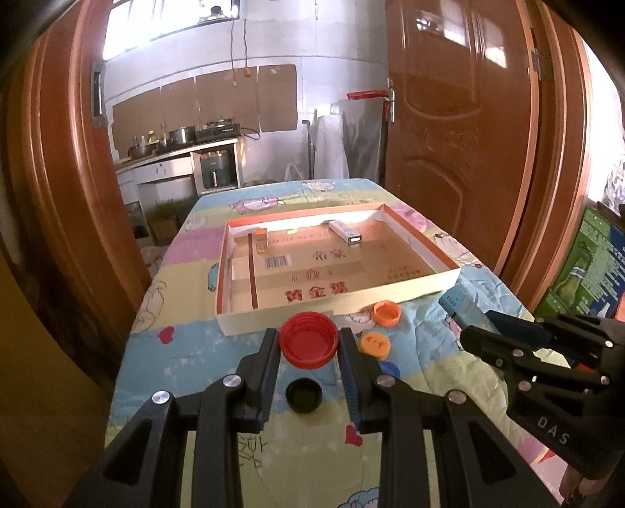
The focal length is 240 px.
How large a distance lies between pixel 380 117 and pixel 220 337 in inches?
60.79

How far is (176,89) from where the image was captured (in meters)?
1.392

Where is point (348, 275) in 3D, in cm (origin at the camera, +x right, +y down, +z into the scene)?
(5.0, 0.4, 31.1)

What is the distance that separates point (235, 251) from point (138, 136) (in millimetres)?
2241

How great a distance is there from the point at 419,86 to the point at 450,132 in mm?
286

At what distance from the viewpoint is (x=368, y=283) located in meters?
0.299

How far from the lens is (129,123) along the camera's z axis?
1413mm

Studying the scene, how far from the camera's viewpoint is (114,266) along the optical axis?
0.749 feet

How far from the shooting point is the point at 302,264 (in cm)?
32.8

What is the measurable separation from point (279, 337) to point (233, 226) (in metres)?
0.330

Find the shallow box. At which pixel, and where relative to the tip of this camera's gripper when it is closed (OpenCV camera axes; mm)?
(410,292), offset (118, -12, 134)

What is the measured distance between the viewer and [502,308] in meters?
0.250

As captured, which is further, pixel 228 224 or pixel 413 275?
pixel 228 224

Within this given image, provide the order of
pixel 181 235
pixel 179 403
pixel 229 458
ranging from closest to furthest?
1. pixel 229 458
2. pixel 179 403
3. pixel 181 235

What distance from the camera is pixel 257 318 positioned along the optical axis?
23.0 centimetres

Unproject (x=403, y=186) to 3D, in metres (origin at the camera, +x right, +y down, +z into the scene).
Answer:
(0.440, -0.408, 1.021)

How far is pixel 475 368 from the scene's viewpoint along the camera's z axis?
7.38 inches

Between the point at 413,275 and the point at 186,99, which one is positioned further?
the point at 186,99
